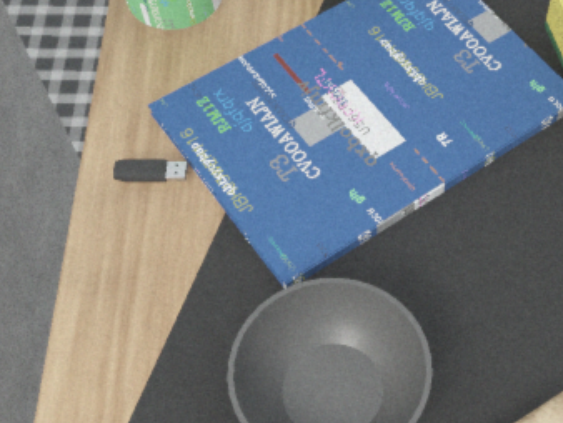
Is the distance from the camera to the bowl near 328,373 greater than the distance to the book near 360,117? No
I'm wondering how far the book near 360,117 is from the spot at pixel 90,313. Report lengths in m. Use a full sentence. From the spot at pixel 90,313 to the book near 360,117 it is 0.203 m.
Let me know the depth of the spot at pixel 90,313. Report lengths in m. Tell me briefly. The depth at the spot at pixel 90,313 is 0.550 m.
Please compute the straight-line distance between the bowl near 328,373 and the spot at pixel 353,162. Report lengths in m. Use a full sentence. The distance from the bowl near 328,373 to the spot at pixel 353,162 is 0.138 m.
distance from camera to the spot at pixel 70,72, in m? Tell me briefly. The depth at the spot at pixel 70,72 is 1.815 m.
Depth estimate for the spot at pixel 300,57, please. Report lengths in m. Use a full sentence. The spot at pixel 300,57 lies at roughly 0.624 m from the camera.
